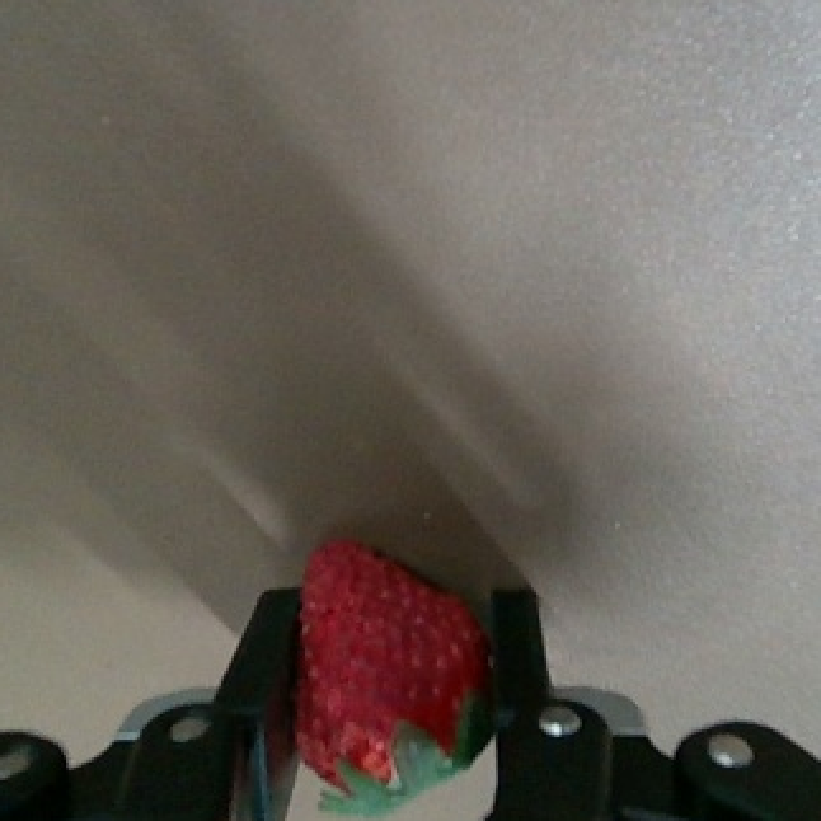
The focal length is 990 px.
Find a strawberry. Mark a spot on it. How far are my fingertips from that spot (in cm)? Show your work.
Where the fingertips would meet: at (399, 644), depth ≈ 16.4 cm
Strawberry: at (392, 700), depth ≈ 13.0 cm
Ahead = object depth - fingertip depth = 13.0 - 16.4 = -3.4 cm
Right of the fingertips ≈ 0.1 cm
Down from the fingertips ≈ -0.5 cm
Total distance = √(ahead² + right² + down²) = √((-3.4)² + 0.1² + (-0.5)²) = 3.4 cm
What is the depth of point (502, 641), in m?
0.141
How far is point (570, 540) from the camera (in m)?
0.145
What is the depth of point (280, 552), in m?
0.149
